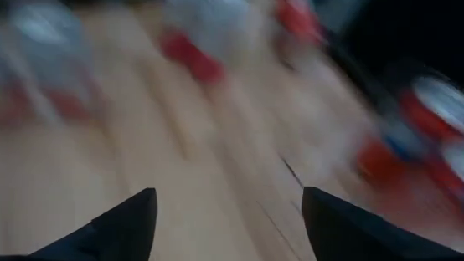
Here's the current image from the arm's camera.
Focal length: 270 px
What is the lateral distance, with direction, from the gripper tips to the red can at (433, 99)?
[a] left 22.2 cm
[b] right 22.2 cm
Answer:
b
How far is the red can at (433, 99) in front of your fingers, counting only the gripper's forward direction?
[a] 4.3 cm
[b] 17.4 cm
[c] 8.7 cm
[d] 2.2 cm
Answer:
b
